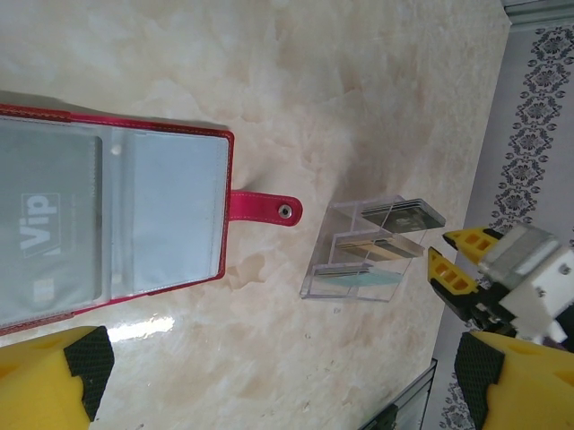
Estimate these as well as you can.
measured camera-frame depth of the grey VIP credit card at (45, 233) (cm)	16
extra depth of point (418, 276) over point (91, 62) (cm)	41
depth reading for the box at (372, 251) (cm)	32
